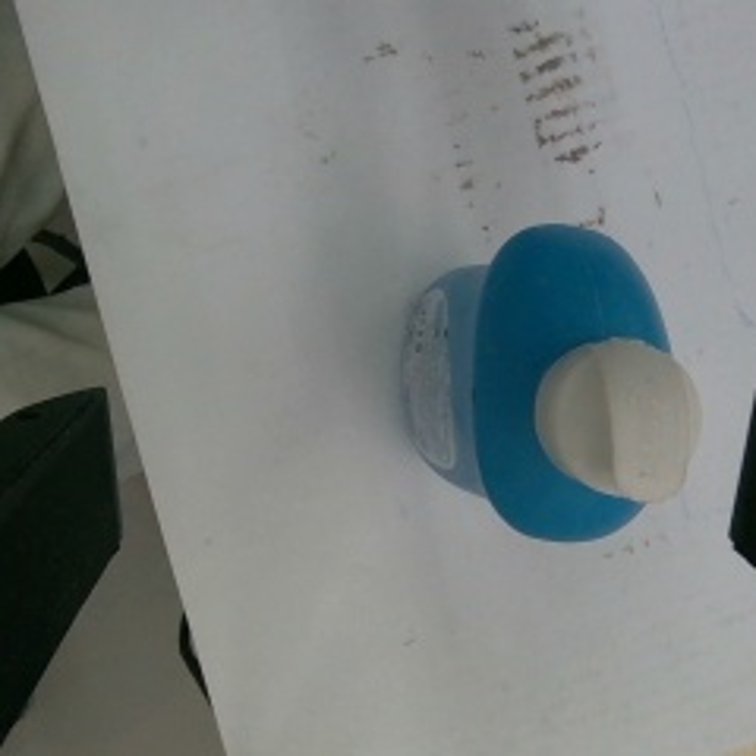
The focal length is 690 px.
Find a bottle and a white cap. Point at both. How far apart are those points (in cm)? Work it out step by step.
Bottle: pixel (549, 389), depth: about 14.7 cm
White cap: pixel (618, 404), depth: about 13.5 cm
Difference in the image plane: about 1.1 cm
Depth difference = 14.7 - 13.5 = 1.2 cm
Straight-line distance = sqrt(difference in the image plane^2 + depth difference^2) = sqrt(1.1^2 + 1.2^2) = 1.6 cm
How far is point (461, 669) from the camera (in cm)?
33.5
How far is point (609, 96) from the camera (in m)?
0.332
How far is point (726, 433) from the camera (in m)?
0.340
